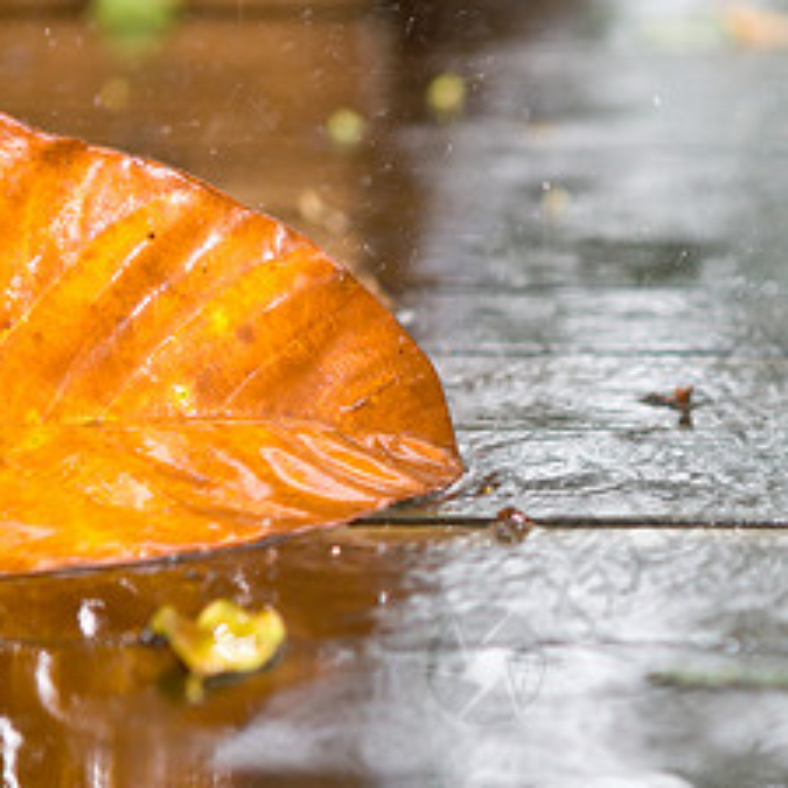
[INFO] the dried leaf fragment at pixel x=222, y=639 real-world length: 1 inch
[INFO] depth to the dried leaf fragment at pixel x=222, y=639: 20 inches
